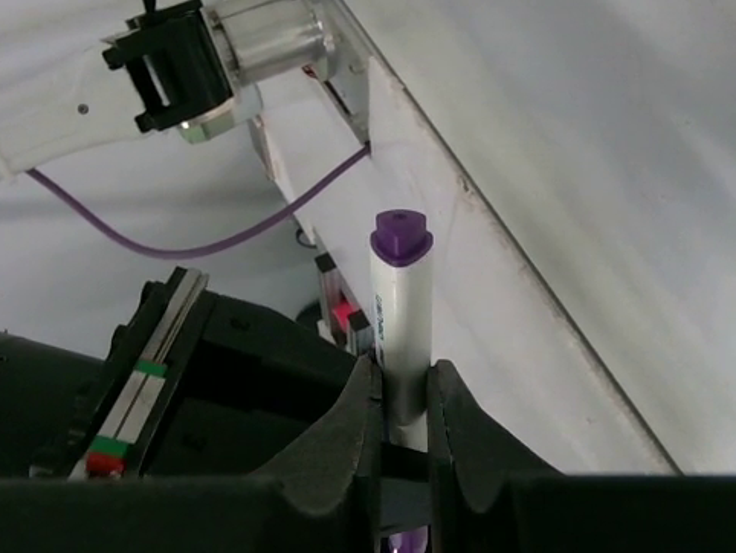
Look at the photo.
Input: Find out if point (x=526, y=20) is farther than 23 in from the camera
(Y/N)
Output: N
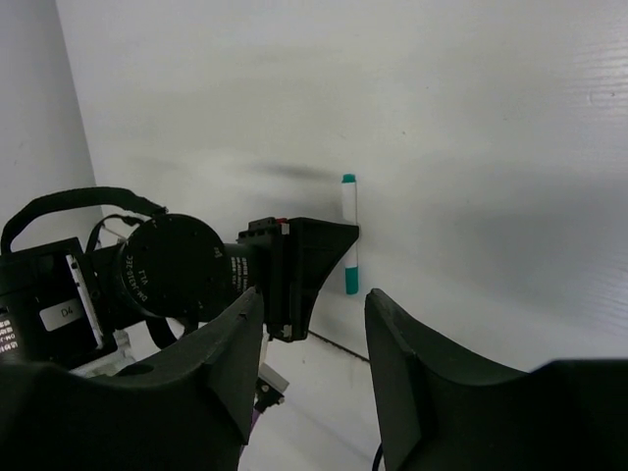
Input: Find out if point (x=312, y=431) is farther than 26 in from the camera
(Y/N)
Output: N
